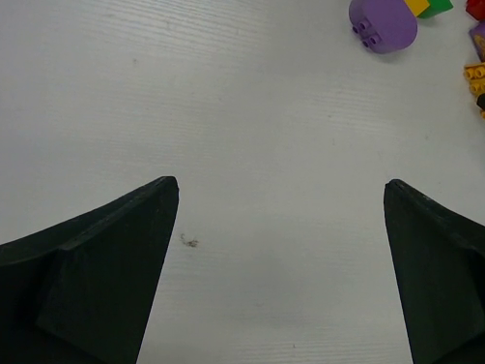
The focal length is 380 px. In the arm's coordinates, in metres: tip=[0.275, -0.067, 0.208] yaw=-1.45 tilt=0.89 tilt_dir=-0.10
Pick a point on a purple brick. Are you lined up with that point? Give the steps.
Purple brick: pixel (383, 20)
Where the gripper would land, going straight down: (229, 157)
Offset right in the picture: about 0.127 m
Offset up in the picture: about 0.120 m
Picture right, in the arm's axes = (cos(yaw), sin(yaw)) = (cos(-1.45), sin(-1.45)) = (0.121, -0.993)
Picture up, in the arm's axes = (-sin(yaw), cos(yaw)) = (0.993, 0.121)
Move = offset right * picture right + offset up * picture up = 0.127 * (0.121, -0.993) + 0.120 * (0.993, 0.121) = (0.135, -0.112) m
Target = tip + move = (0.275, -0.067) + (0.135, -0.112) = (0.410, -0.179) m
Distance to move = sqrt(0.135^2 + (-0.112)^2) = 0.175 m
Lined up (within 0.02 m)? 0.175 >= 0.02, so no
